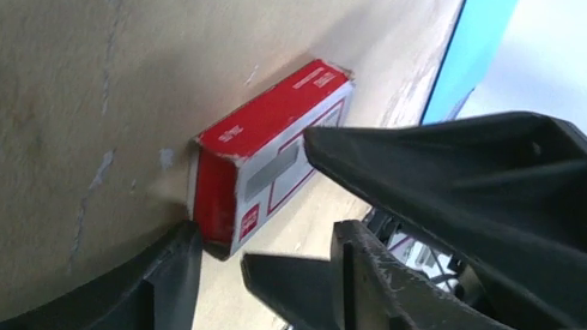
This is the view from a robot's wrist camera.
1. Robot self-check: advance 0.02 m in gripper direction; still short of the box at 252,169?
nope
